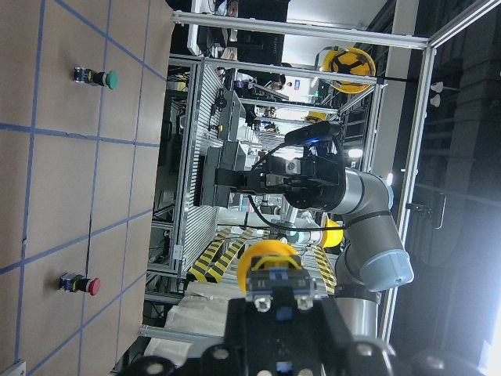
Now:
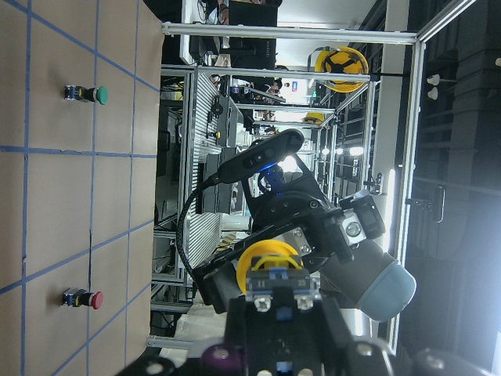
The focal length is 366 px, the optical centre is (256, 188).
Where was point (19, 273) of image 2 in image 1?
[19, 255]
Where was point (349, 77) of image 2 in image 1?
[356, 79]
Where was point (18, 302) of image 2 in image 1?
[16, 284]
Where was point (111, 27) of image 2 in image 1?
[123, 11]
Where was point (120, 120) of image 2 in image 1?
[127, 106]
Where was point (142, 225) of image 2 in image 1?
[141, 214]
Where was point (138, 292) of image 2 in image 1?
[134, 281]
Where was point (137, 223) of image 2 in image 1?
[136, 211]
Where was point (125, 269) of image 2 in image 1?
[122, 257]
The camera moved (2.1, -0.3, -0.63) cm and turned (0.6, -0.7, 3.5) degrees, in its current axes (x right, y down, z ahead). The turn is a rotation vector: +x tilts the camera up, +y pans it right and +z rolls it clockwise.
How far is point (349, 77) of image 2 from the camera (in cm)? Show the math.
In image 1: (356, 79)
Lens distortion: small
Without the rotation = (356, 79) rotated by (-0.6, 0.7, -3.5) degrees = (354, 77)
Shift in x = 354 - 349 = 5 px, too small to triangulate
Depth: about 221.3 cm
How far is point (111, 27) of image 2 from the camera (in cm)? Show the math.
In image 1: (123, 11)
Lens distortion: small
Without the rotation = (123, 11) rotated by (-0.6, 0.7, -3.5) degrees = (118, 25)
Shift in x = 118 - 111 = 7 px, too small to triangulate
Depth: about 93.2 cm
